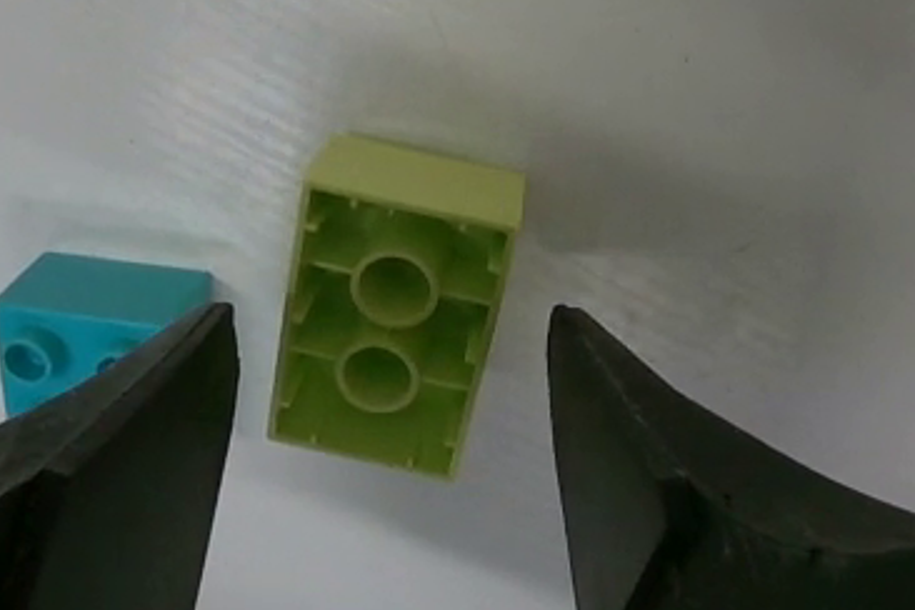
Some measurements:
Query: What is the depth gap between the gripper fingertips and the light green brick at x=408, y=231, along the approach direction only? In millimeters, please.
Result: Approximately 8 millimeters.
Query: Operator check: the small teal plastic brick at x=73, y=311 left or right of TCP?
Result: Left!
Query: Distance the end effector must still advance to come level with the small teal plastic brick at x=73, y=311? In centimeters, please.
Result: Approx. 0.8 centimeters.
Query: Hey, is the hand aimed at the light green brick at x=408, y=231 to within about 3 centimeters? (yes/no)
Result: yes
